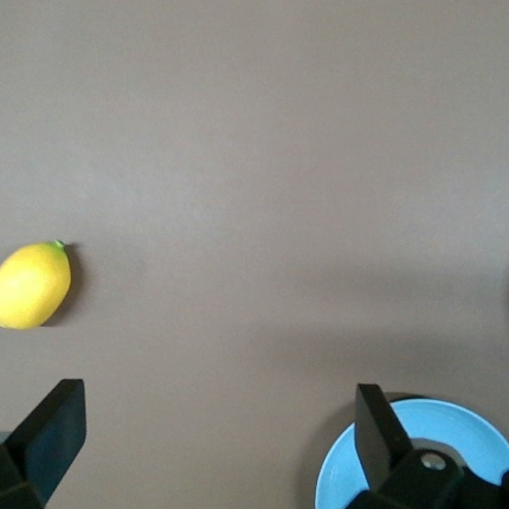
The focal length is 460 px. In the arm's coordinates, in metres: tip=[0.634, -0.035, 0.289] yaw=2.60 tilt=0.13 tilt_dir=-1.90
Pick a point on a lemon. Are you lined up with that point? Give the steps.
Lemon: at (29, 287)
Going straight down, the gripper lands at: (248, 306)
Offset right in the picture ~ -0.195 m
Offset up in the picture ~ 0.027 m
Picture right, in the arm's axes = (cos(yaw), sin(yaw)) = (cos(2.60), sin(2.60)) = (-0.857, 0.516)
Picture up, in the arm's axes = (-sin(yaw), cos(yaw)) = (-0.516, -0.857)
Move = offset right * picture right + offset up * picture up = -0.195 * (-0.857, 0.516) + 0.027 * (-0.516, -0.857) = (0.153, -0.124) m
Goal = tip + move = (0.634, -0.035) + (0.153, -0.124) = (0.787, -0.159) m
Length of the move = sqrt(0.153**2 + (-0.124)**2) = 0.197 m
Lined up (within 0.02 m)? 0.197 >= 0.02, so no
